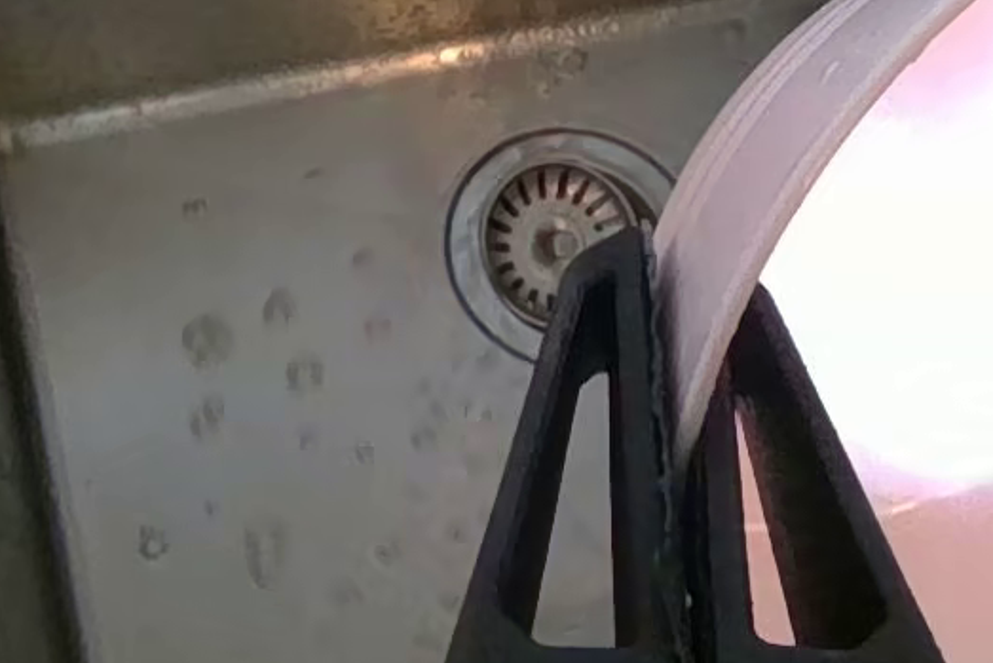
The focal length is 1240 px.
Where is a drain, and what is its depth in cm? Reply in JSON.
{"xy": [566, 185], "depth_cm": 53.7}
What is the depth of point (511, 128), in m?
0.541
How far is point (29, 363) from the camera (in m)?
0.476
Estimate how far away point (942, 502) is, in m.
0.175
